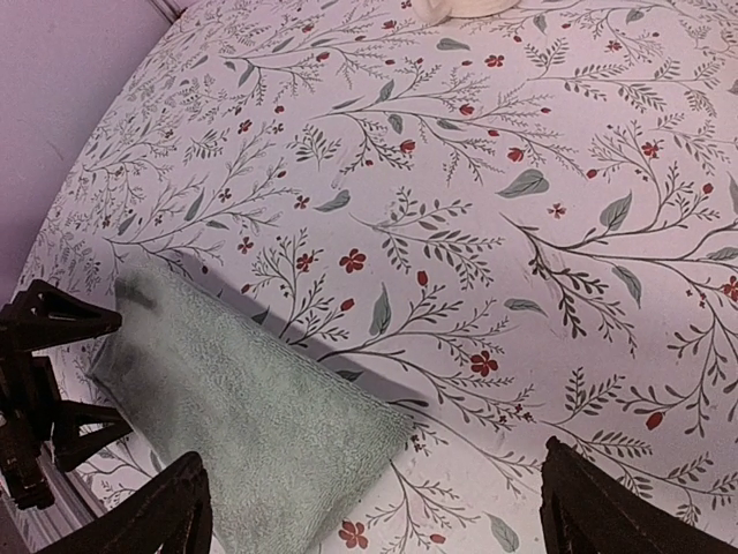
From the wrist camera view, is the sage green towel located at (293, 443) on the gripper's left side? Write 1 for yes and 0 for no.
1
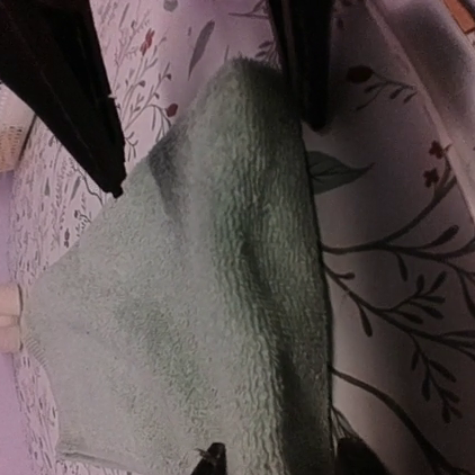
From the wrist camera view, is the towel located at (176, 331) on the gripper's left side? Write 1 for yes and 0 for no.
1
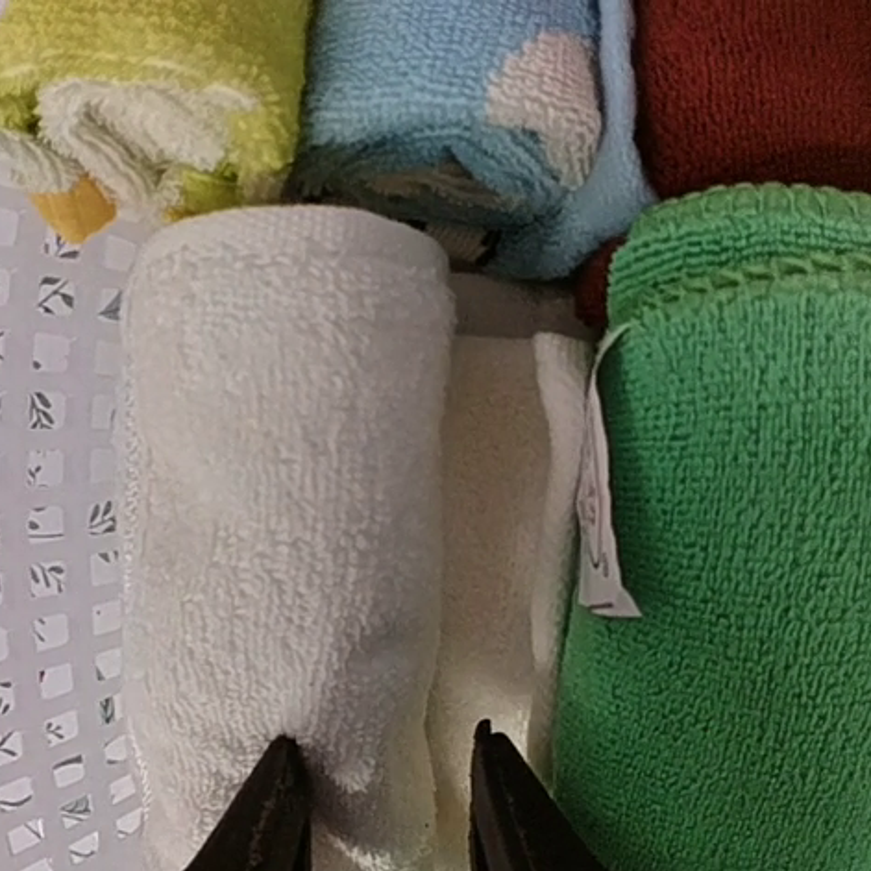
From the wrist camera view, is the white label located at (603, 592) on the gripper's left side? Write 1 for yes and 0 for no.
0
